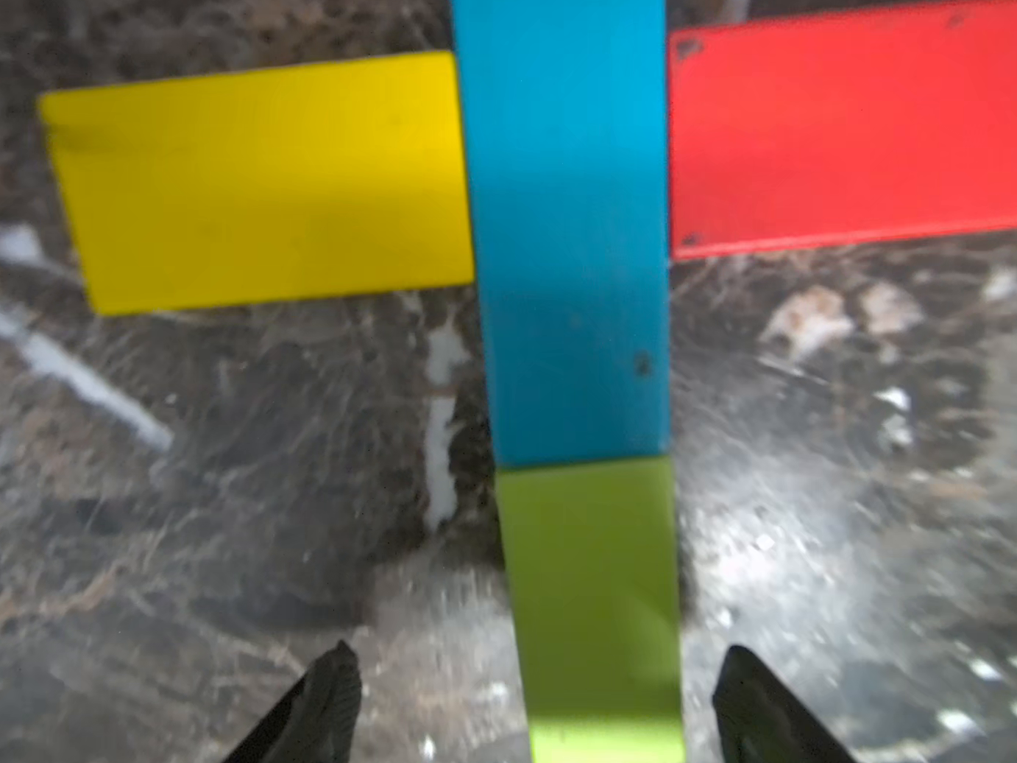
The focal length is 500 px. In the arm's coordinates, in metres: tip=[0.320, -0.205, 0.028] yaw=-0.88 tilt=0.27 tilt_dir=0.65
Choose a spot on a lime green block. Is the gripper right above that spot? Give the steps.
Lime green block: pixel (590, 609)
Going straight down, the gripper lands at: (528, 669)
Offset right in the image: about 0.011 m
Offset up in the image: about 0.015 m
Image right, in the arm's axes = (cos(yaw), sin(yaw)) = (cos(-0.88), sin(-0.88)) = (0.637, -0.771)
Image up, in the arm's axes = (-sin(yaw), cos(yaw)) = (0.771, 0.637)
Move = offset right * image right + offset up * image up = 0.011 * (0.637, -0.771) + 0.015 * (0.771, 0.637) = (0.019, 0.001) m
Target = tip + move = (0.320, -0.205) + (0.019, 0.001) = (0.339, -0.204) m
Length of the move = sqrt(0.019^2 + 0.001^2) = 0.019 m
Lined up (within 0.02 m)? 0.019 < 0.02, so yes
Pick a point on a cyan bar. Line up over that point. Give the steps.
Cyan bar: pixel (561, 213)
Going straight down, the gripper lands at: (528, 669)
Offset right in the image: about 0.005 m
Offset up in the image: about 0.077 m
Image right, in the arm's axes = (cos(yaw), sin(yaw)) = (cos(-0.88), sin(-0.88)) = (0.637, -0.771)
Image up, in the arm's axes = (-sin(yaw), cos(yaw)) = (0.771, 0.637)
Move = offset right * image right + offset up * image up = 0.005 * (0.637, -0.771) + 0.077 * (0.771, 0.637) = (0.063, 0.045) m
Target = tip + move = (0.320, -0.205) + (0.063, 0.045) = (0.383, -0.160) m
Length of the move = sqrt(0.063^2 + 0.045^2) = 0.077 m
Lined up already (within 0.02 m)? 0.077 >= 0.02, so no
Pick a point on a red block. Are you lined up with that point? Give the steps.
Red block: pixel (882, 121)
Going straight down, the gripper lands at: (528, 669)
Offset right in the image: about 0.051 m
Offset up in the image: about 0.089 m
Image right, in the arm's axes = (cos(yaw), sin(yaw)) = (cos(-0.88), sin(-0.88)) = (0.637, -0.771)
Image up, in the arm's axes = (-sin(yaw), cos(yaw)) = (0.771, 0.637)
Move = offset right * image right + offset up * image up = 0.051 * (0.637, -0.771) + 0.089 * (0.771, 0.637) = (0.101, 0.017) m
Target = tip + move = (0.320, -0.205) + (0.101, 0.017) = (0.421, -0.188) m
Length of the move = sqrt(0.101^2 + 0.017^2) = 0.102 m
Lined up (within 0.02 m)? 0.102 >= 0.02, so no
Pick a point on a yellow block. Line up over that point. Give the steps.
Yellow block: pixel (262, 180)
Going straight down, the gripper lands at: (528, 669)
Offset right in the image: about -0.039 m
Offset up in the image: about 0.082 m
Image right, in the arm's axes = (cos(yaw), sin(yaw)) = (cos(-0.88), sin(-0.88)) = (0.637, -0.771)
Image up, in the arm's axes = (-sin(yaw), cos(yaw)) = (0.771, 0.637)
Move = offset right * image right + offset up * image up = -0.039 * (0.637, -0.771) + 0.082 * (0.771, 0.637) = (0.038, 0.082) m
Target = tip + move = (0.320, -0.205) + (0.038, 0.082) = (0.358, -0.123) m
Length of the move = sqrt(0.038^2 + 0.082^2) = 0.090 m
Lined up already (within 0.02 m)? 0.090 >= 0.02, so no
